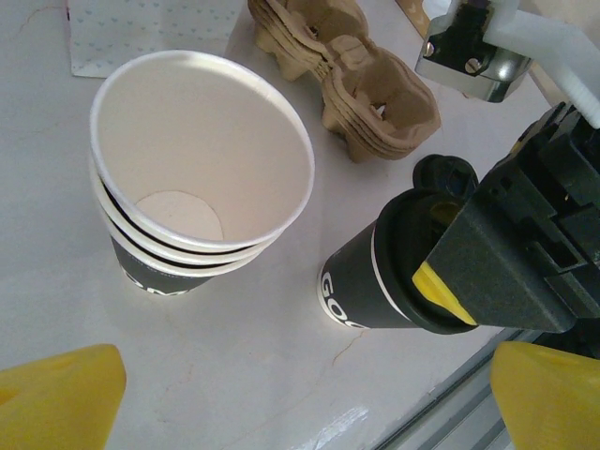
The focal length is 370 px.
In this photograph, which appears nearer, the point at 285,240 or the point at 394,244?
the point at 394,244

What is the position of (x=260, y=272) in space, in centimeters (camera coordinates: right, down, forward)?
(-3.1, 3.7, 28.5)

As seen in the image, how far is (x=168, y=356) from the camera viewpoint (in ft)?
0.775

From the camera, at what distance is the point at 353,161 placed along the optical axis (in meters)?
0.372

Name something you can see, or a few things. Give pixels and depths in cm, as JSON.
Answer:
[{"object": "takeout coffee", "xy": [367, 281], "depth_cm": 22.4}]

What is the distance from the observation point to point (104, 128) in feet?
0.445

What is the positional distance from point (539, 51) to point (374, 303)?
5.99 inches

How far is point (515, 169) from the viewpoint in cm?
12.3

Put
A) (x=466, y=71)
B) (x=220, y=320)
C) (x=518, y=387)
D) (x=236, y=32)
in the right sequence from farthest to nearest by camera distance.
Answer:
(x=236, y=32) → (x=220, y=320) → (x=466, y=71) → (x=518, y=387)

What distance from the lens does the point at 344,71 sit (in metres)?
0.333

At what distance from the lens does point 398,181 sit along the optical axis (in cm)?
39.0

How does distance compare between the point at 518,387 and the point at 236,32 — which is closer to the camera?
the point at 518,387

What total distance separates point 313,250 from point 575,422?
0.250m

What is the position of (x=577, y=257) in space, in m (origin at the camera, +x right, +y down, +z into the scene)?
(0.094, 0.011, 0.124)

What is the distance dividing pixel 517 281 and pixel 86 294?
0.771ft

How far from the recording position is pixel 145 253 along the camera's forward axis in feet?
0.488

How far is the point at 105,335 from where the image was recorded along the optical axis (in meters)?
0.226

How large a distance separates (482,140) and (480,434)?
0.354 m
